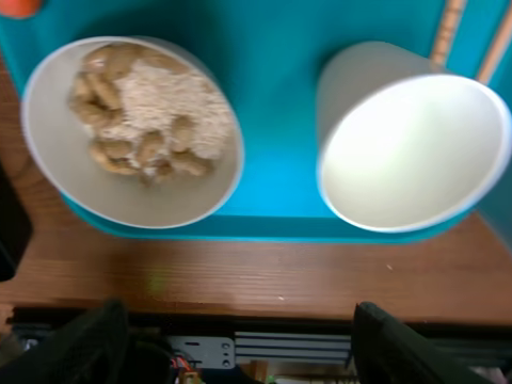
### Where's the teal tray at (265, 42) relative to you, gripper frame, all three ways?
Right 14 millimeters, up 63 millimeters, forward 145 millimeters.

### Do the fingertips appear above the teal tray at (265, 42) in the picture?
No.

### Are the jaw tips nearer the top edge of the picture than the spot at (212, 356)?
Yes.

